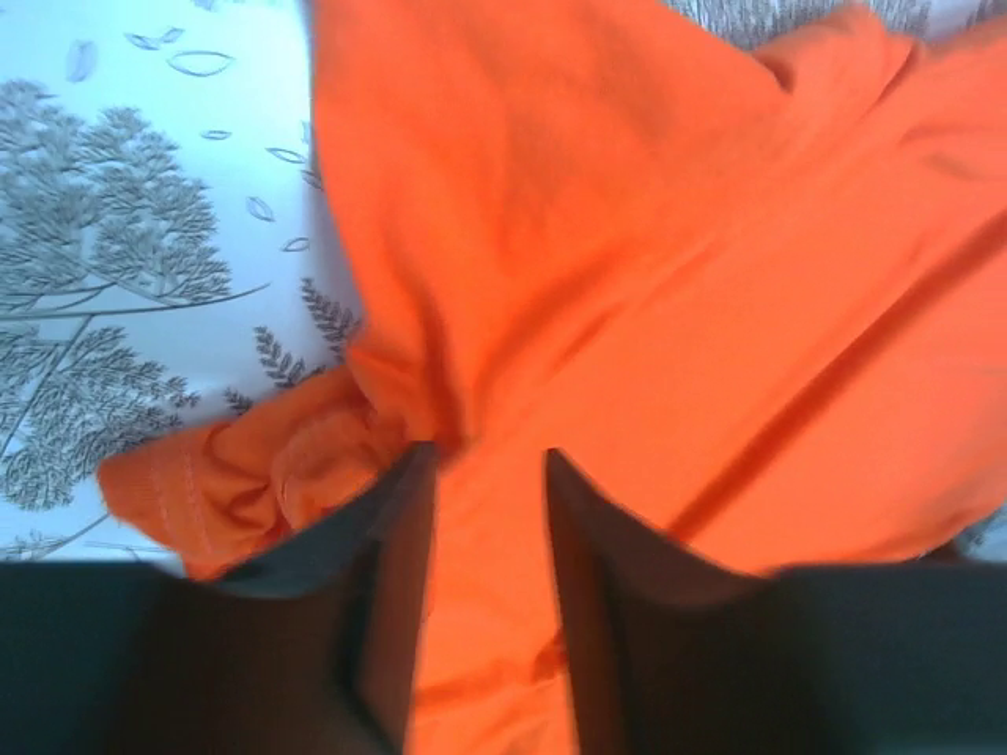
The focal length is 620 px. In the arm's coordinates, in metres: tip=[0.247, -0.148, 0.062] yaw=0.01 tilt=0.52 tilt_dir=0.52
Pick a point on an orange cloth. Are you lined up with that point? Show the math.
Orange cloth: at (652, 250)
Spot straight below the gripper: (427, 375)
Error right in the picture ≈ 0.078 m
Error up in the picture ≈ 0.022 m
Picture right, in the arm's axes = (cos(yaw), sin(yaw)) = (cos(0.01), sin(0.01)) = (1.000, 0.010)
Picture up, in the arm's axes = (-sin(yaw), cos(yaw)) = (-0.010, 1.000)
Move = error right × picture right + error up × picture up = 0.078 × (1.000, 0.010) + 0.022 × (-0.010, 1.000) = (0.078, 0.023) m
New position = tip + move = (0.247, -0.148) + (0.078, 0.023) = (0.325, -0.125) m
Distance to move = √(0.078² + 0.023²) = 0.081 m
Lined up (within 0.02 m)? 0.081 ≥ 0.02, so no
